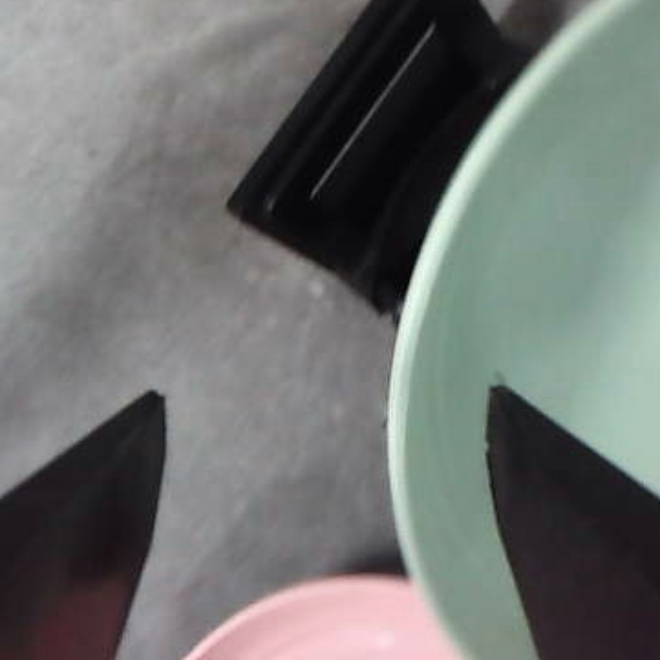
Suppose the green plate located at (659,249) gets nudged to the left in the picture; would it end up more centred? yes
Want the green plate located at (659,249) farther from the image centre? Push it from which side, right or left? left
